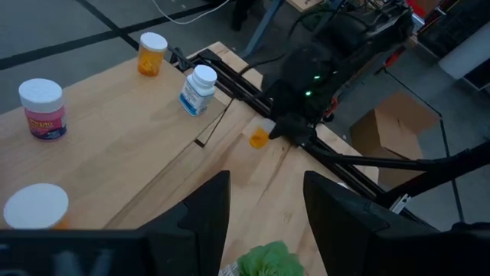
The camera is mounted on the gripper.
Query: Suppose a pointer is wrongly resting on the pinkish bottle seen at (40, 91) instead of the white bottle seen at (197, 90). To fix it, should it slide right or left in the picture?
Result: right
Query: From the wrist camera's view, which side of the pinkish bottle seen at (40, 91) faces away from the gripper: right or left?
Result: left
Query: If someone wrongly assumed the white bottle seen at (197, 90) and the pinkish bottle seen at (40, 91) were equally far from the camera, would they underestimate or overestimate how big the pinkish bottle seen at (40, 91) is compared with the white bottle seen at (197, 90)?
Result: overestimate
